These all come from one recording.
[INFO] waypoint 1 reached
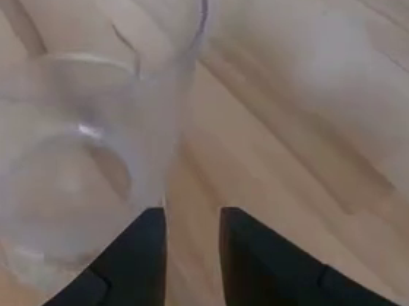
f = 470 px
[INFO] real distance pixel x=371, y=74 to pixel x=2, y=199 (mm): 178
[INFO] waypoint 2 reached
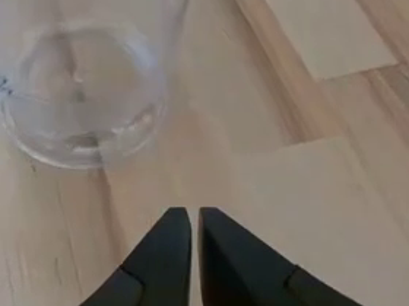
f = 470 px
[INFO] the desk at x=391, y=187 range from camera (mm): 180
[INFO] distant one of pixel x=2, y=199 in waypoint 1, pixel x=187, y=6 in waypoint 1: pixel x=187, y=6 in waypoint 1
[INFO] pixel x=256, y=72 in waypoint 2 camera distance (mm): 200
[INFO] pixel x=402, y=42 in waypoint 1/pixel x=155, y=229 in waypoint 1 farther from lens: pixel x=402, y=42 in waypoint 1
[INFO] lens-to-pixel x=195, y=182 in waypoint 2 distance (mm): 169
